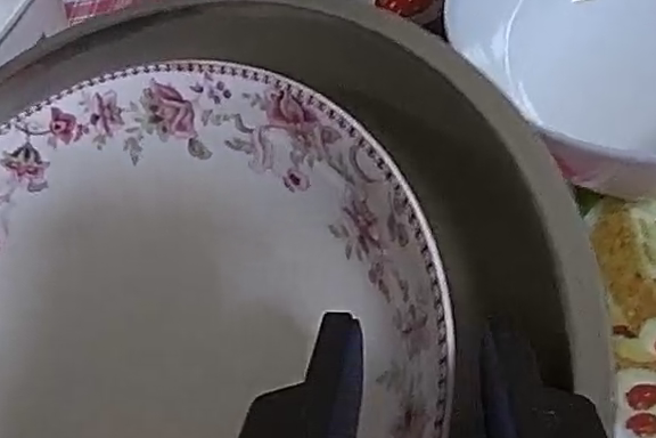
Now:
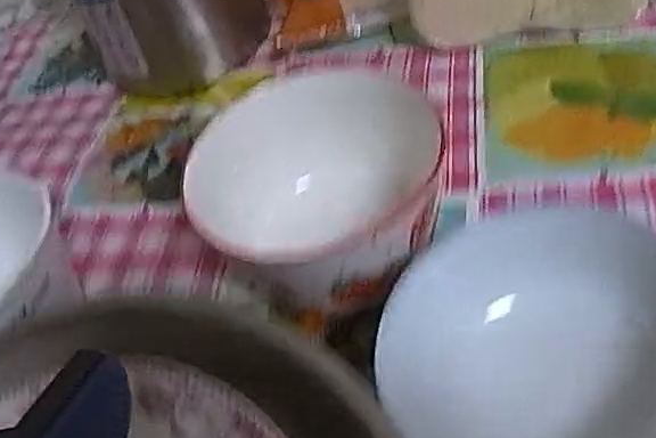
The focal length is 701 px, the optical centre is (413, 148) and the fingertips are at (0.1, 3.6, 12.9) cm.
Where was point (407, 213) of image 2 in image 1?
out of view
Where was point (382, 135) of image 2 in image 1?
out of view
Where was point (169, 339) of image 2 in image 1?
[195, 37]
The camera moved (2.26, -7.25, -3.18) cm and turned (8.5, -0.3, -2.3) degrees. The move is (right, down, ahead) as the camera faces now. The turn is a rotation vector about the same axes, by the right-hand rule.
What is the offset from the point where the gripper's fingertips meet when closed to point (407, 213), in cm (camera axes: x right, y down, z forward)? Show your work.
In image 1: out of view, so can't triangulate
Estimated depth: about 25.5 cm
Right of the camera = (x - centre x) * depth / focal length = (407 - 413) * 25.5 / 701 = -0.2 cm
Down from the camera = (y - centre y) * depth / focal length = (213 - 148) * 25.5 / 701 = 2.4 cm
From the fingertips = (right, down, depth) - fingertips = (-0.2, 2.4, 25.5) - (0.1, 3.6, 12.9) = (-0.3, -1.2, 12.6) cm
Would closing now pinch that exact spot? no
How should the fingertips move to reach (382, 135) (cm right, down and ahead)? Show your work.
In image 1: out of view, so can't triangulate
Estimated depth: about 31.9 cm
Right of the camera = (x - centre x) * depth / focal length = (382 - 413) * 31.9 / 701 = -1.4 cm
Down from the camera = (y - centre y) * depth / focal length = (135 - 148) * 31.9 / 701 = -0.6 cm
From the fingertips = (right, down, depth) - fingertips = (-1.4, -0.6, 31.9) - (0.1, 3.6, 12.9) = (-1.5, -4.2, 19.0) cm
Would closing now pinch that exact spot? no
